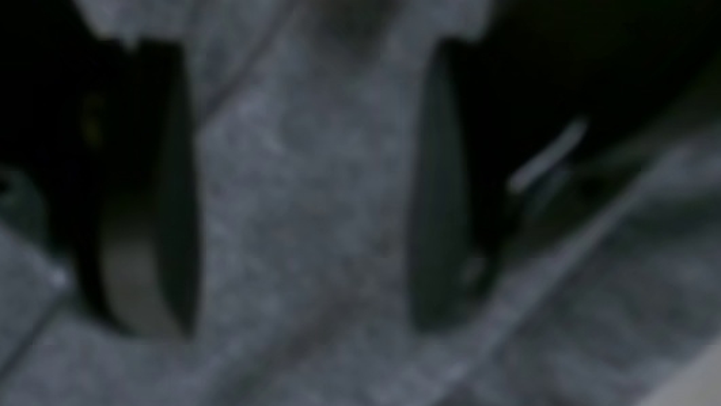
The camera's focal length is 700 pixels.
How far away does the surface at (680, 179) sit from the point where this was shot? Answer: approximately 13.8 centimeters
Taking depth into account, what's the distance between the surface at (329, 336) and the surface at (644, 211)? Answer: approximately 6.8 centimeters
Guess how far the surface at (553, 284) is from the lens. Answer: approximately 14.6 centimeters
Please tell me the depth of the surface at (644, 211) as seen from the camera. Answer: approximately 14.0 centimeters
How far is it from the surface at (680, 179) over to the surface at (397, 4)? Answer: approximately 6.4 centimeters
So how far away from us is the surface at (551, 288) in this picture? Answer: approximately 14.6 centimeters
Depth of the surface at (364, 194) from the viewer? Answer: approximately 15.2 centimeters
